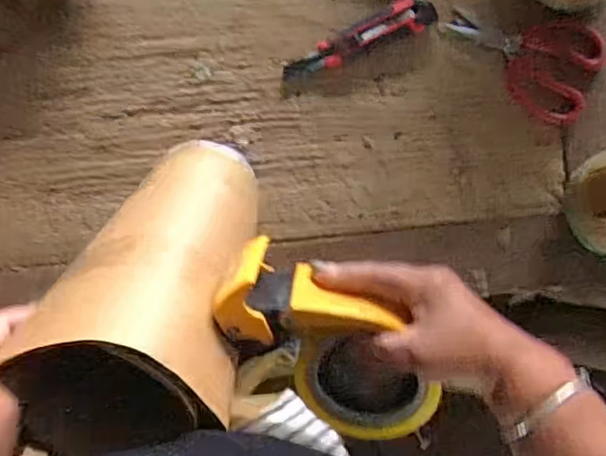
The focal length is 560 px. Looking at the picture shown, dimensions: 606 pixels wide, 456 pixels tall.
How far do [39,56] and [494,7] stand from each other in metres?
0.506

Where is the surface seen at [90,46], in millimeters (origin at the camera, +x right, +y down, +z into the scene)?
(-229, -197, 619)

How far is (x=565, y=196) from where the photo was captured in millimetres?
633

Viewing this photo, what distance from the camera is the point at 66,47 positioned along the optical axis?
2.019ft

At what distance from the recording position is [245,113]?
0.637m

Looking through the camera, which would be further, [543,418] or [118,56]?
[118,56]

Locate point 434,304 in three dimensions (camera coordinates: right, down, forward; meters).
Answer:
(0.087, 0.050, 0.361)

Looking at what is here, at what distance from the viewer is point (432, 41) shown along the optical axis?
63.0cm

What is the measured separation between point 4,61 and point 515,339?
58.0 cm

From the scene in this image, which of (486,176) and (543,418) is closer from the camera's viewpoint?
(543,418)

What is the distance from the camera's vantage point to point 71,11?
0.611 metres

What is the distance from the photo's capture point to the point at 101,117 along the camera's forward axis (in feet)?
2.070

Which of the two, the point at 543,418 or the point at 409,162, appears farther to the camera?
the point at 409,162

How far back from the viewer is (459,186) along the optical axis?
0.625m

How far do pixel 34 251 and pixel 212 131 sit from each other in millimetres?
235

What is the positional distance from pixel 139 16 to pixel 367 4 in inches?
9.89

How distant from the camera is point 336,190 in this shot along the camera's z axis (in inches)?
25.22

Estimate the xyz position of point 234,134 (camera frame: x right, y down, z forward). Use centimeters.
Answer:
(-7.6, -10.7, 63.6)

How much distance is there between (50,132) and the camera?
0.629 meters

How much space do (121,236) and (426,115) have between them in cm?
37.3

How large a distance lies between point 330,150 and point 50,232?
12.76 inches
